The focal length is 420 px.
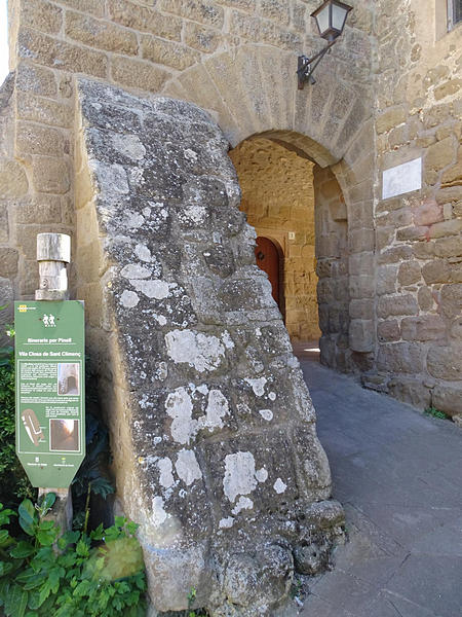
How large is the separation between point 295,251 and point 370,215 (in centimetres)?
482

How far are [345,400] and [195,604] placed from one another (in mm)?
2544

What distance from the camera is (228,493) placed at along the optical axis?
1.68 m

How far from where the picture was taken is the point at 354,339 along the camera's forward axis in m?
4.14

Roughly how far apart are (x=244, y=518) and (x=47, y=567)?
74cm

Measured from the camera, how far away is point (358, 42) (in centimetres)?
398

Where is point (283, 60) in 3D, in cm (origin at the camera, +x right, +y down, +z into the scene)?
(44, -206, 352)

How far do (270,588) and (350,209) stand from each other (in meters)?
3.50

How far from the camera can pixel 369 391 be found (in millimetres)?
3992

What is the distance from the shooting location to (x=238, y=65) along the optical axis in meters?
3.32

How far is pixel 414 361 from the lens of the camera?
3625mm

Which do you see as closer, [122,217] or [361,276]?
[122,217]

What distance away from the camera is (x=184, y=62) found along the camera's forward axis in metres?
3.13

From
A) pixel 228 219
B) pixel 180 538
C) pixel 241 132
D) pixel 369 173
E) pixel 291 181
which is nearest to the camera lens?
pixel 180 538

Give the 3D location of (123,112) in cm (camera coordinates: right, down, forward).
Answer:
(-63, -115, 250)

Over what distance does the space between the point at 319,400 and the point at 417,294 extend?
1.24 meters

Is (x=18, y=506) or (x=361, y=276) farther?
(x=361, y=276)

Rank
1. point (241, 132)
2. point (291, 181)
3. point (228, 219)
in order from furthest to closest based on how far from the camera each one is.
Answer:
point (291, 181)
point (241, 132)
point (228, 219)

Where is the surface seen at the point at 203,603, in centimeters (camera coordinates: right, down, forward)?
(-10, 107, 154)

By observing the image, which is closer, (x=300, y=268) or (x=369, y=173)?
(x=369, y=173)

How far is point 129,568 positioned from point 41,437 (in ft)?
1.94

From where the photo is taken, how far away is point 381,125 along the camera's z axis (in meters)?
3.96

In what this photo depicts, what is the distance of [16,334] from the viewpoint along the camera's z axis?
5.49 ft
